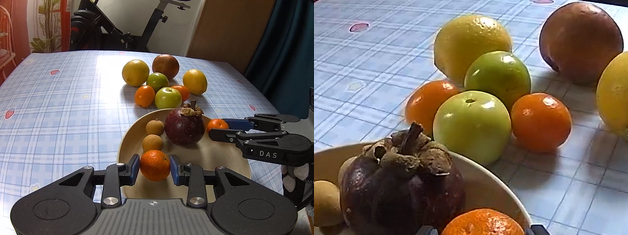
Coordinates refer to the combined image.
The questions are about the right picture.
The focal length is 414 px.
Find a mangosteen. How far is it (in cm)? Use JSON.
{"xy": [402, 192], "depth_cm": 17.8}
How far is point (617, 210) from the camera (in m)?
0.23
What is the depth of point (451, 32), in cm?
32.3
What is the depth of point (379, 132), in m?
0.32
